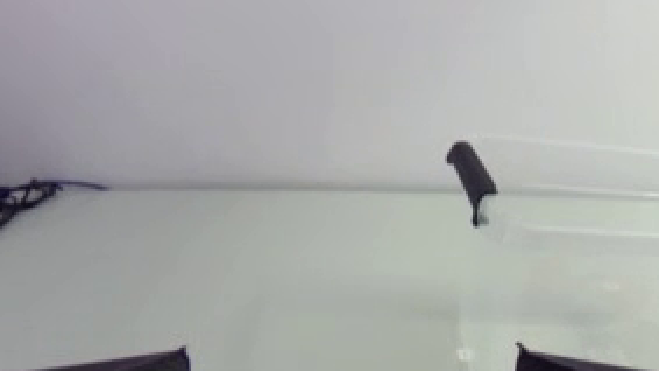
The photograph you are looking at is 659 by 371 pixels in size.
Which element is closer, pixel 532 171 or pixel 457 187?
pixel 532 171

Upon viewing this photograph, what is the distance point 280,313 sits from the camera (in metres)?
0.50

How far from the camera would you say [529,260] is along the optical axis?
289mm

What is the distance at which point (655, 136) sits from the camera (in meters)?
0.77

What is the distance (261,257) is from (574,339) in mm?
372

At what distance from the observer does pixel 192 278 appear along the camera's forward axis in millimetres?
555

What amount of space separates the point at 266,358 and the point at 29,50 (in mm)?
610

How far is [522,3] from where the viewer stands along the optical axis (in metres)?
0.69

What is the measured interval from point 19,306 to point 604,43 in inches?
33.78

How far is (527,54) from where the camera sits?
2.375 feet

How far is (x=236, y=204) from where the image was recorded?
741mm

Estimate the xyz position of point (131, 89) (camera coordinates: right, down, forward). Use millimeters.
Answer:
(-292, -144, 735)

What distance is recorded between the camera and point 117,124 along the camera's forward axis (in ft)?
2.47

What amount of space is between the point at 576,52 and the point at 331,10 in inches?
14.54

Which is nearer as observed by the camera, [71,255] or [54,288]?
[54,288]

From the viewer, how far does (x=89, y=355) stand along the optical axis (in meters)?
0.42

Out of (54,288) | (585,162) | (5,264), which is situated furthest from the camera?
(5,264)

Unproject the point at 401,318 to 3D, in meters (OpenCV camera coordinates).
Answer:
(0.069, 0.127, 0.493)

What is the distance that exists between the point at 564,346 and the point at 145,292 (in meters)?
0.41

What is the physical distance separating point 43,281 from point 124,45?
35.7 centimetres

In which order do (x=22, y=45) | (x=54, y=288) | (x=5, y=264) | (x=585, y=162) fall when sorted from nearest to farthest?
1. (x=585, y=162)
2. (x=54, y=288)
3. (x=5, y=264)
4. (x=22, y=45)

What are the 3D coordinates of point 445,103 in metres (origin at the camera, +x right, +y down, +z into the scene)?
(0.169, -0.121, 0.753)

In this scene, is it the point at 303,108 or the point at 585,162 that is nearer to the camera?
the point at 585,162
